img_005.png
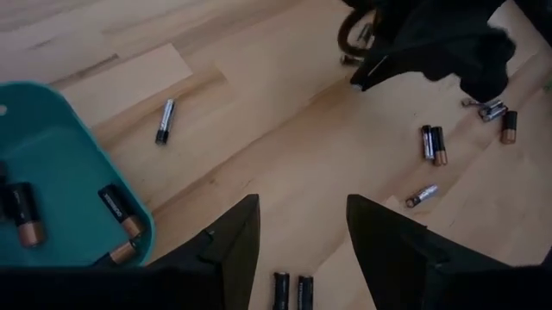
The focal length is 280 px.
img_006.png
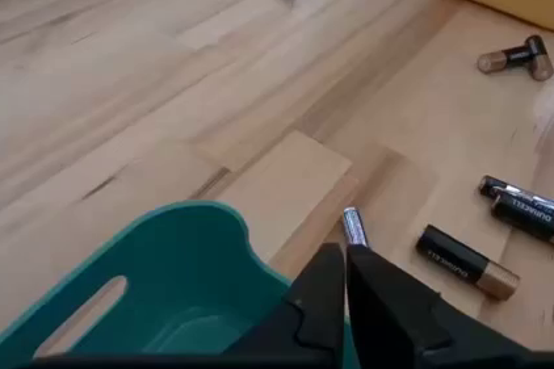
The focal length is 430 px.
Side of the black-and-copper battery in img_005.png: left.
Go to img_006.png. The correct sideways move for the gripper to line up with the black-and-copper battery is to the right.
